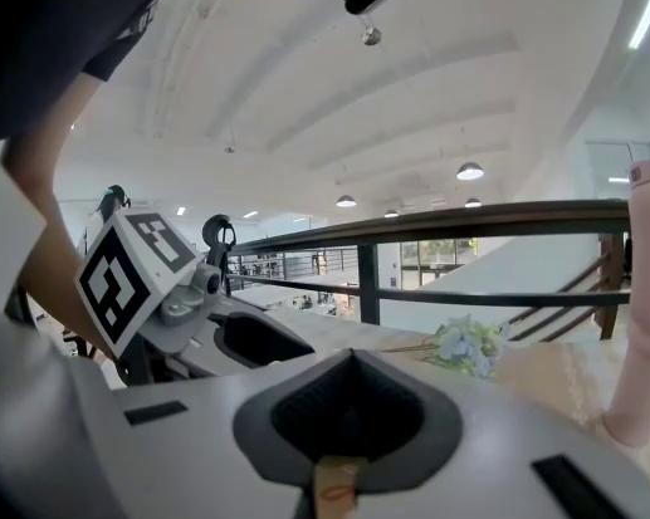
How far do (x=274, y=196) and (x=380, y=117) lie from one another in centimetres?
404.5

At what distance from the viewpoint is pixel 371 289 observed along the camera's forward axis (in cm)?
62.9

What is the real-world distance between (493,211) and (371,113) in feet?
14.422

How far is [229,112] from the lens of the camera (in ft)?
10.326

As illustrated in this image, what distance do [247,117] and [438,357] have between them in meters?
5.006

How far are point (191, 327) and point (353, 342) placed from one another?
0.340 metres

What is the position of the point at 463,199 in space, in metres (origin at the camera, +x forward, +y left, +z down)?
(5.516, -4.909, -2.211)

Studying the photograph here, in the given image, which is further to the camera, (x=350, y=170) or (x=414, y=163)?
(x=350, y=170)

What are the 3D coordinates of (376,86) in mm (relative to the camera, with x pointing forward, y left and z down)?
(2622, -817, -3167)

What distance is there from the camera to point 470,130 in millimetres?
3125

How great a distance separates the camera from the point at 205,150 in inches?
164.01

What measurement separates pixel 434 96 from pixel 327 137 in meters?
2.725

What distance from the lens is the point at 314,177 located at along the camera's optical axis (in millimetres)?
6283

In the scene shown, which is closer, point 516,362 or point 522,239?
point 516,362

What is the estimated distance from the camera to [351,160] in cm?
530.2

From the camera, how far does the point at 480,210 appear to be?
1.153ft

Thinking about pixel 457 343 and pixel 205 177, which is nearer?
pixel 457 343

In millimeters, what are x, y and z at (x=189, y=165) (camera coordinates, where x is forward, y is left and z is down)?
(4489, 3830, -2548)

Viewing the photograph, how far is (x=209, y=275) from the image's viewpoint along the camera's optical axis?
15.8cm

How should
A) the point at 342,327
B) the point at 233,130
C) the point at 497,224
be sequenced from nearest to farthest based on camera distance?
the point at 497,224 → the point at 342,327 → the point at 233,130

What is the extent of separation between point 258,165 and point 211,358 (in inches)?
250.09

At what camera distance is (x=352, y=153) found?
4.907 meters

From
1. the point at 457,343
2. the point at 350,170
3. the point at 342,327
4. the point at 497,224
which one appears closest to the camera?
the point at 457,343
